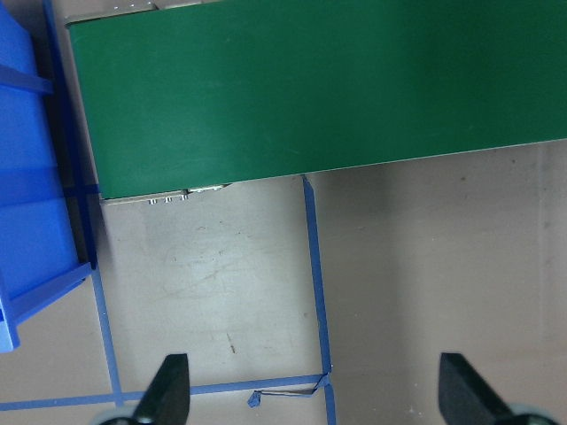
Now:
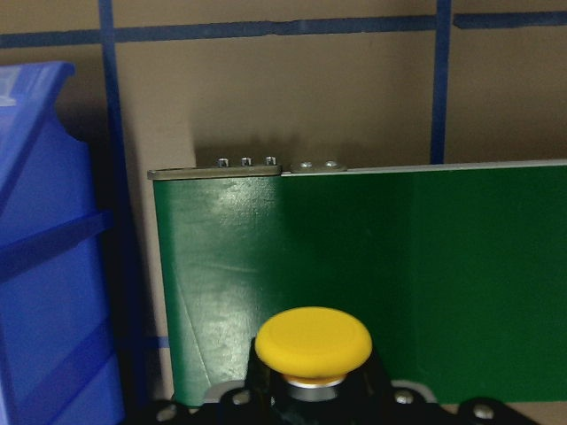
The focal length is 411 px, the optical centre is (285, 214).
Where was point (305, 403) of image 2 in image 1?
on the gripper
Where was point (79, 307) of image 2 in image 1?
[26, 141]
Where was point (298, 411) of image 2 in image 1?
on the gripper
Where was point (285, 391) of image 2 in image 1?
on the gripper
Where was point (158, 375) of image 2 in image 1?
[99, 217]
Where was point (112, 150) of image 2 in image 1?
[48, 34]
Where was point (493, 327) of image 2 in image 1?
[324, 110]
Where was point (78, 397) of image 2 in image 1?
[28, 205]
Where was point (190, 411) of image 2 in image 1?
on the gripper
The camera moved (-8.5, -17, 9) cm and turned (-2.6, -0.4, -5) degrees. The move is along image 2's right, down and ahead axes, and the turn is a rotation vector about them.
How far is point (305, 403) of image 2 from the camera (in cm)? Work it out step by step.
Match in image 1: it moves with the camera, so can't triangulate
Depth by eye ≈ 11.2 cm
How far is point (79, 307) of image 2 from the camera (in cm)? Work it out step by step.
Match in image 1: (26, 141)
Lens distortion: small
With the camera's turn undone = (26, 141) rotated by (2.6, 0.4, 5) degrees = (36, 100)
Shift in y = 100 − 307 = -207 px
Pixels from centre = 100 − 214 = -114 px
Depth = (focal length × move down − pixels from centre × move ahead) / shift = (411 × (-17) − (-114) × 9) / (-207) = (-6987 − (-1026)) / (-207) = -5961 / (-207) = 28.8 cm
